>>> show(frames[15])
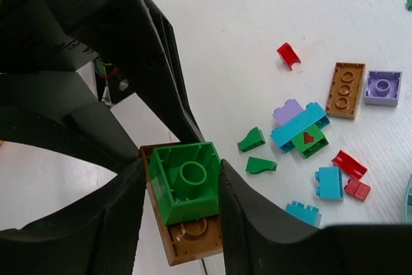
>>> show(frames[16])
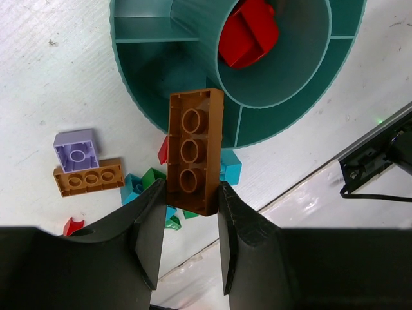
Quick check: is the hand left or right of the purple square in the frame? right
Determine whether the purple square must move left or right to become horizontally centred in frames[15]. left
